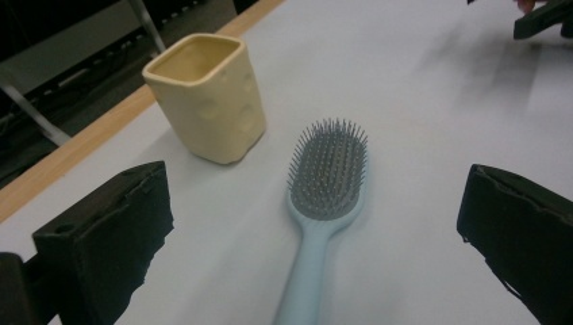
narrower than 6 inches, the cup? Yep
